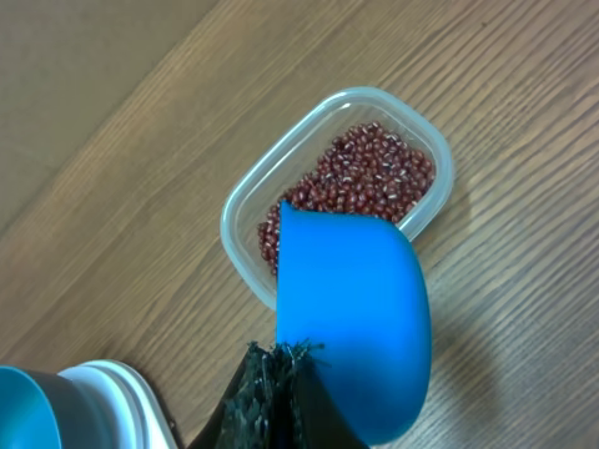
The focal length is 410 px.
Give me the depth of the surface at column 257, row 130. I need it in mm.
About 401mm.
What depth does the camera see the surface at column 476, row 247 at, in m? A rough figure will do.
About 0.29m.
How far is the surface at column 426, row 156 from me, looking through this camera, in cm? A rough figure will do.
About 27cm.
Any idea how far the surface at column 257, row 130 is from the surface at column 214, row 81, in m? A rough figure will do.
About 0.09m.
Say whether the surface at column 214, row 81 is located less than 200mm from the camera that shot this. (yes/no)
No.
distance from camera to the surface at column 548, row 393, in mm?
About 254mm.
